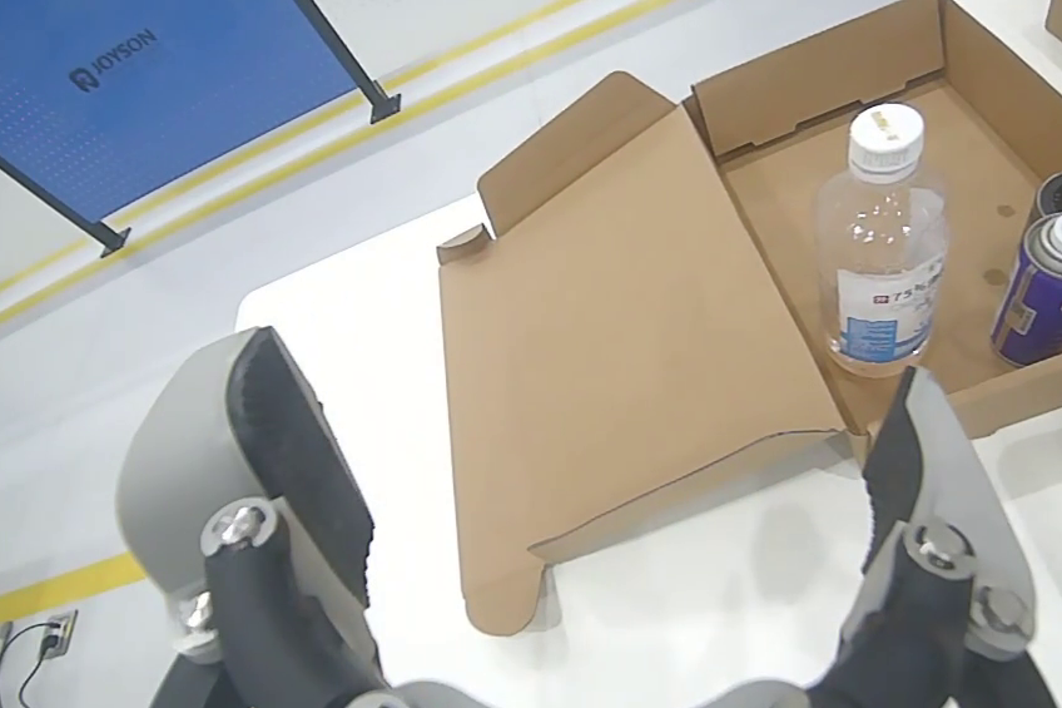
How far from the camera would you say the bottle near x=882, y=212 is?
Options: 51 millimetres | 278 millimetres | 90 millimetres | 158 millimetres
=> 278 millimetres
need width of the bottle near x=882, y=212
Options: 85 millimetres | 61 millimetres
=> 61 millimetres
